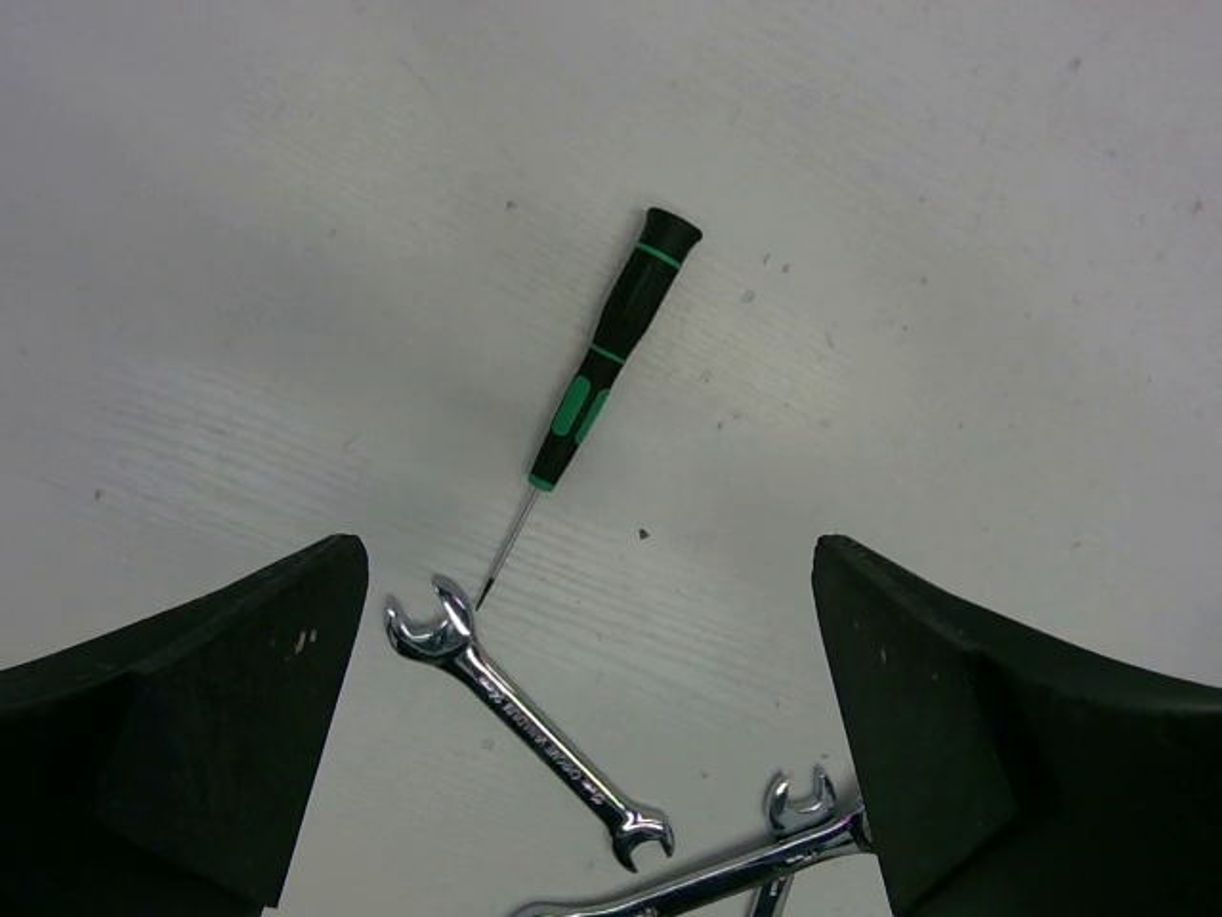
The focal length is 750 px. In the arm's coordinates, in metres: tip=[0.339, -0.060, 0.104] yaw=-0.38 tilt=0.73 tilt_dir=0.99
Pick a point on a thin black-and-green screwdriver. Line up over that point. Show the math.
Thin black-and-green screwdriver: at (669, 237)
Where the gripper would land: (545, 466)
Error right in the picture ≈ 0.040 m
Error up in the picture ≈ 0.073 m
Picture right, in the arm's axes = (cos(yaw), sin(yaw)) = (cos(-0.38), sin(-0.38)) = (0.929, -0.371)
Picture up, in the arm's axes = (-sin(yaw), cos(yaw)) = (0.371, 0.929)
Move = error right · picture right + error up · picture up = 0.040 · (0.929, -0.371) + 0.073 · (0.371, 0.929) = (0.064, 0.053) m
New position = tip + move = (0.339, -0.060) + (0.064, 0.053) = (0.403, -0.007) m
Length of the move = √(0.064² + 0.053²) = 0.083 m
Already lined up (within 0.02 m)? 0.083 ≥ 0.02, so no
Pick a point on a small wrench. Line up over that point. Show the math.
Small wrench: at (447, 644)
Where the gripper would land: (545, 466)
Error right in the picture ≈ -0.034 m
Error up in the picture ≈ -0.062 m
Picture right, in the arm's axes = (cos(yaw), sin(yaw)) = (cos(-0.38), sin(-0.38)) = (0.929, -0.371)
Picture up, in the arm's axes = (-sin(yaw), cos(yaw)) = (0.371, 0.929)
Move = error right · picture right + error up · picture up = -0.034 · (0.929, -0.371) + (-0.062) · (0.371, 0.929) = (-0.055, -0.045) m
New position = tip + move = (0.339, -0.060) + (-0.055, -0.045) = (0.284, -0.105) m
Length of the move = √((-0.055)² + (-0.045)²) = 0.071 m
Already lined up (within 0.02 m)? 0.071 ≥ 0.02, so no
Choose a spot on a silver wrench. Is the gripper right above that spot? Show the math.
Silver wrench: at (842, 835)
Where the gripper would land: (545, 466)
Error right in the picture ≈ 0.117 m
Error up in the picture ≈ -0.157 m
Picture right, in the arm's axes = (cos(yaw), sin(yaw)) = (cos(-0.38), sin(-0.38)) = (0.929, -0.371)
Picture up, in the arm's axes = (-sin(yaw), cos(yaw)) = (0.371, 0.929)
Move = error right · picture right + error up · picture up = 0.117 · (0.929, -0.371) + (-0.157) · (0.371, 0.929) = (0.050, -0.189) m
New position = tip + move = (0.339, -0.060) + (0.050, -0.189) = (0.389, -0.249) m
Length of the move = √(0.050² + (-0.189)²) = 0.196 m
Lined up (within 0.02 m)? 0.196 ≥ 0.02, so no
